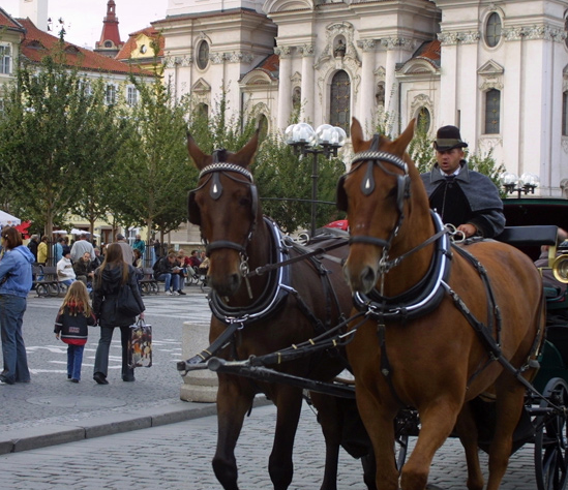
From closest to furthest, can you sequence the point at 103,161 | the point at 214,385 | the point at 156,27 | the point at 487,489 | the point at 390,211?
the point at 390,211
the point at 487,489
the point at 214,385
the point at 103,161
the point at 156,27

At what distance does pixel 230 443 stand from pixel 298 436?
4473mm

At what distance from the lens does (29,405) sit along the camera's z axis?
11783 millimetres

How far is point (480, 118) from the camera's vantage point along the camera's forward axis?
193 feet

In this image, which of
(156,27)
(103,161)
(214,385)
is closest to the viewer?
(214,385)

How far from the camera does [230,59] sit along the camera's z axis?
227 feet

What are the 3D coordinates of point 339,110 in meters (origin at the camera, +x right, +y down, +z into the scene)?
(3.10, -7.49, 65.11)

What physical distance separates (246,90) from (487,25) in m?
16.2

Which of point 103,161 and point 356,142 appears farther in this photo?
point 103,161

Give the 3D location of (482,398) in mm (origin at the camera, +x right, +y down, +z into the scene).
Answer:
(1213, 938, 7119)

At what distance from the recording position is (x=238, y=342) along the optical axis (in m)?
6.23

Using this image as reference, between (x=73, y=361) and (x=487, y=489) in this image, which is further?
(x=73, y=361)

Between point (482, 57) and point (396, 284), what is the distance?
179 feet

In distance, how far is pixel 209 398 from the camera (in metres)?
12.3

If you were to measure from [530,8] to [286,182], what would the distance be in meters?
14.6

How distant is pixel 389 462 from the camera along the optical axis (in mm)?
5674

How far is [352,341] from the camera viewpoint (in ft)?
19.3

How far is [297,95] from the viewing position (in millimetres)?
66146

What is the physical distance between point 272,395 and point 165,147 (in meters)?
40.8

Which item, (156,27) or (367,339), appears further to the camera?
(156,27)

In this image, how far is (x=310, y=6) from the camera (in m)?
64.4

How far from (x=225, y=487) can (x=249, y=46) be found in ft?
212

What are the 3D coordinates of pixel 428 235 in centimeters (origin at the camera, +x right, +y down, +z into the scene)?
(72, -5, 579)
